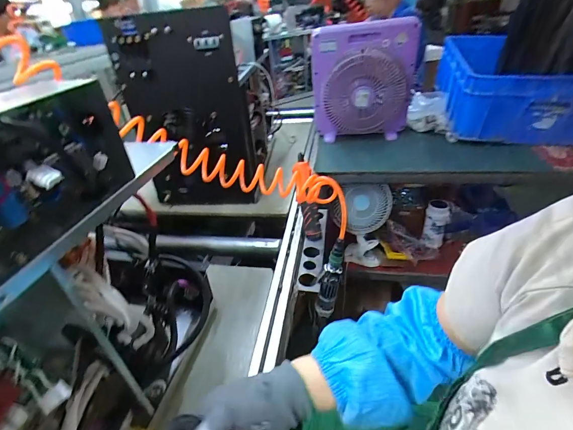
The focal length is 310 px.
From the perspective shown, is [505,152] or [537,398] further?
[505,152]

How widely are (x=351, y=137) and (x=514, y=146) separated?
46.9 cm

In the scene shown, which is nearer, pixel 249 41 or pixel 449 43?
pixel 249 41

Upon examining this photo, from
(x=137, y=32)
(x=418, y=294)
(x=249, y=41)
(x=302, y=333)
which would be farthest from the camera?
(x=302, y=333)

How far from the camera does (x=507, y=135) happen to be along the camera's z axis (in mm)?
946

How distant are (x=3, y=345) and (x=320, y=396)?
1.003 feet

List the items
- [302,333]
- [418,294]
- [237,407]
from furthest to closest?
[302,333]
[418,294]
[237,407]

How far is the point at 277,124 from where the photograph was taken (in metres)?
1.37

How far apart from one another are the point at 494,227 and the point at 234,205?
1.01 m

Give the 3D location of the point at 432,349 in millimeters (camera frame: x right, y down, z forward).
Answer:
(157, 145, 346)

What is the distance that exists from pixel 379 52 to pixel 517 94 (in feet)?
1.26

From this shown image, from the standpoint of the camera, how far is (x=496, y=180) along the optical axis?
2.892ft

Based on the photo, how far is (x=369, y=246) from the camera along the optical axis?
1.16 metres

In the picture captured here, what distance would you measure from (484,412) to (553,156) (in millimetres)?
987

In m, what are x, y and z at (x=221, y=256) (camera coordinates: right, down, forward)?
(-0.166, 0.106, 0.787)

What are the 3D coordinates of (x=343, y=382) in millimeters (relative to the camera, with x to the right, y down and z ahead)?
(61, 181, 343)

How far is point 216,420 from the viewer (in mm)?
310

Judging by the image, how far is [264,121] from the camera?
40.37 inches

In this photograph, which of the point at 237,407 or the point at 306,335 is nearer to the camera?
the point at 237,407

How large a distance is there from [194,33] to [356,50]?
1.673 ft

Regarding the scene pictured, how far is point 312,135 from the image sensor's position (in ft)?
3.84

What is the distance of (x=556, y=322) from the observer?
0.20 m

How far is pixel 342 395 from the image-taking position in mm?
345
